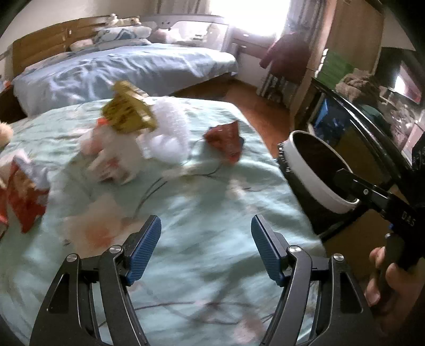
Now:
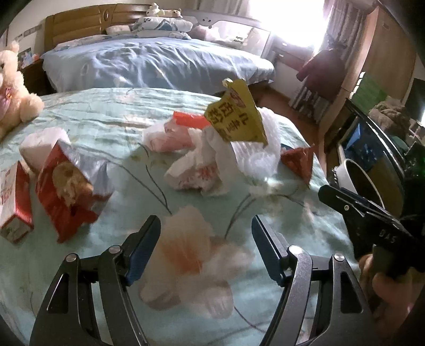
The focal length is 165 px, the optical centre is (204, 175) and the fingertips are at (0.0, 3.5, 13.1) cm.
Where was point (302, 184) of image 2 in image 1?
[228, 161]
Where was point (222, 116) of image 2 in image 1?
[112, 114]
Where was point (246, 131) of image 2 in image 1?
[133, 122]
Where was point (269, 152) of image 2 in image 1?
[170, 136]
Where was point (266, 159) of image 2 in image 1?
[172, 143]
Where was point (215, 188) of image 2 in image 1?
[127, 175]
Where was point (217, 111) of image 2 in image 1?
[107, 111]
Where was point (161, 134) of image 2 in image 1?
[89, 139]
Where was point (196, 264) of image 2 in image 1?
[107, 240]
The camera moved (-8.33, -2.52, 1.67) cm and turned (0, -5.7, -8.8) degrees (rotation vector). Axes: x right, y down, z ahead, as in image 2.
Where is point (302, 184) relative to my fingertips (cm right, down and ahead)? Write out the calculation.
Same point in image 1: (228, 161)
Lens distortion: too large to triangulate
Estimated depth ≈ 21.4 cm
Right of the camera ≈ 14.6 cm
Down from the camera ≈ 1.4 cm
From the fingertips = (right, down, depth) − fingertips = (14.6, 1.4, 21.4) − (0.0, 3.5, 13.1) = (14.6, -2.1, 8.3) cm
Between the fingers? no
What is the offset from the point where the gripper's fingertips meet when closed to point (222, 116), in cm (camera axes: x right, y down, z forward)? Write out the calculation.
Same point in image 1: (112, 114)
Lens distortion: too large to triangulate
Estimated depth ≈ 13.0 cm
Right of the camera ≈ 1.5 cm
Down from the camera ≈ -4.9 cm
From the fingertips = (right, down, depth) − fingertips = (1.5, -4.9, 13.0) − (0.0, 3.5, 13.1) = (1.5, -8.4, -0.1) cm
Between the fingers? no
